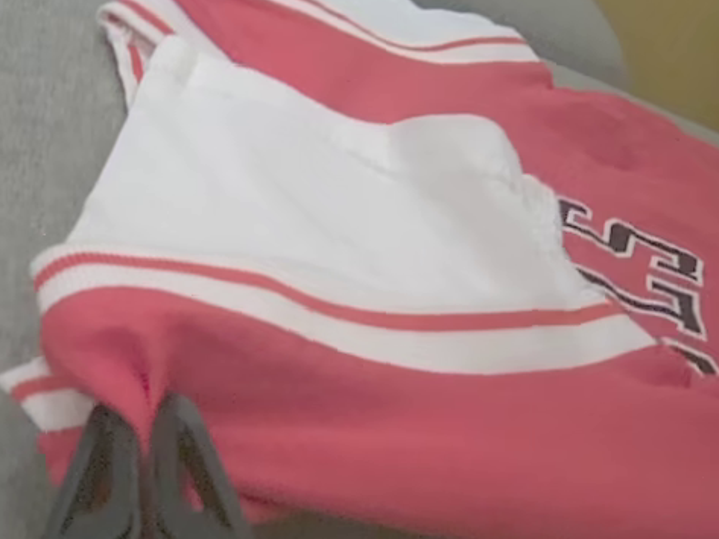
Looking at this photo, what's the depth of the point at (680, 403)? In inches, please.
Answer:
7.3 in
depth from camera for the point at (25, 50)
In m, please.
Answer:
0.196 m
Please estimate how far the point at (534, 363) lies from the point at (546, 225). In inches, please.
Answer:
2.0 in
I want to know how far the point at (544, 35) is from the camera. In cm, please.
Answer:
67.2 cm
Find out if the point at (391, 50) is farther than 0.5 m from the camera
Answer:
no
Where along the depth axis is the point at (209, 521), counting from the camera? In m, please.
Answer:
0.076 m
